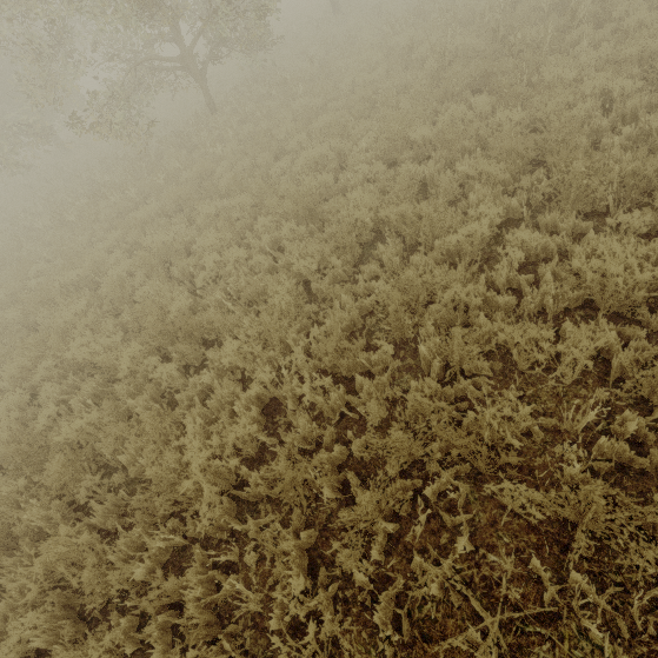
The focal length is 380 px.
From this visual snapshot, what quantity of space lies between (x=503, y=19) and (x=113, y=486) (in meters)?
12.8

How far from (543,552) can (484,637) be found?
753mm

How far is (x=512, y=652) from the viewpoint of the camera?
2.71 meters

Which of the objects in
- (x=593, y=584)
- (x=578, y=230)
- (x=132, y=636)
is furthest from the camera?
(x=578, y=230)

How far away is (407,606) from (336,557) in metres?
0.70

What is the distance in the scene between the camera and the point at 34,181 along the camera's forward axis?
16055 mm

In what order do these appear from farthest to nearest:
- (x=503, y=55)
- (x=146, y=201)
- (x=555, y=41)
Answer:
(x=146, y=201)
(x=503, y=55)
(x=555, y=41)

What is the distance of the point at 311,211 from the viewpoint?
6804mm

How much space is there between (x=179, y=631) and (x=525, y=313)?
4714 millimetres

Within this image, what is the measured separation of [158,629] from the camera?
348 centimetres

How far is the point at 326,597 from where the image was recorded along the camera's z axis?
3211 millimetres

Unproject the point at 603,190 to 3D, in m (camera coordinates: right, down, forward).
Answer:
(3.31, -1.68, 4.50)

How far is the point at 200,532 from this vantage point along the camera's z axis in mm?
4053

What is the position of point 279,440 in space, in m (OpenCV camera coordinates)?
(-0.58, 1.30, 4.44)

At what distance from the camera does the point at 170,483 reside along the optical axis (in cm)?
440

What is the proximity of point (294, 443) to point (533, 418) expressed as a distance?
7.41ft

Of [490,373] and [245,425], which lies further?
[245,425]

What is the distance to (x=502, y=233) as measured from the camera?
206 inches

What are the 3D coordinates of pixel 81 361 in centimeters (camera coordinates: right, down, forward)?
(-403, 53, 616)

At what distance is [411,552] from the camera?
330 centimetres

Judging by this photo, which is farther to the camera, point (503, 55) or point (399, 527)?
point (503, 55)

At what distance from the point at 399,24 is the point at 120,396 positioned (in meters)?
13.1

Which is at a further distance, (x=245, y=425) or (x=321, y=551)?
(x=245, y=425)
